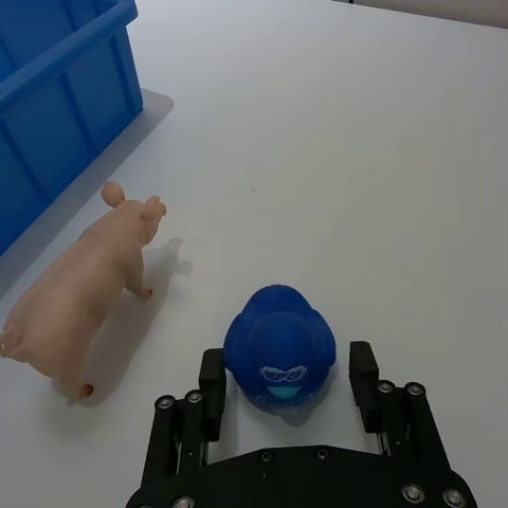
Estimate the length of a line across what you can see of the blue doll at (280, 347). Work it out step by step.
Real span ≈ 4.2 cm
Opposite edges: (241, 387), (317, 312)
Span in the image = √((317 - 241)² + (387 - 312)²) = 107 px
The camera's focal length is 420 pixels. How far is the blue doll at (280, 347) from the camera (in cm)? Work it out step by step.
Depth = focal length · real span / span in the image = 420 · 4.2 / 107 = 16.5 cm
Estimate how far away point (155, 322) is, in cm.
20.0
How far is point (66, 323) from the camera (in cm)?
15.1
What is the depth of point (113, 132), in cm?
28.0
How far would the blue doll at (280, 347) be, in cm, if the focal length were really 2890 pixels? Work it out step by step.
Depth = focal length · real span / span in the image = 2890 · 4.2 / 107 = 113.4 cm
